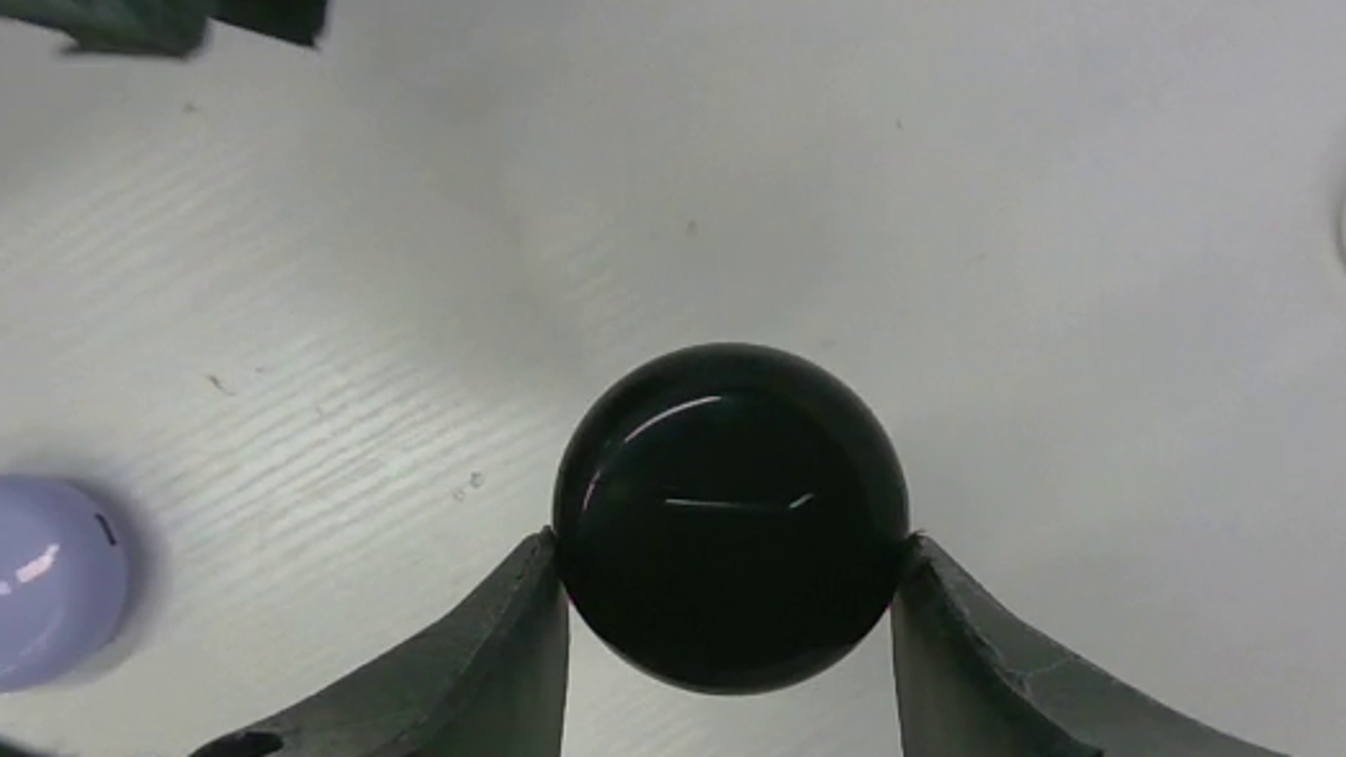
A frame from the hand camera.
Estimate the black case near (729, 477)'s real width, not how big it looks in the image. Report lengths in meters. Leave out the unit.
0.046
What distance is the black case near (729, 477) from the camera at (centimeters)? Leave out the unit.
12.7
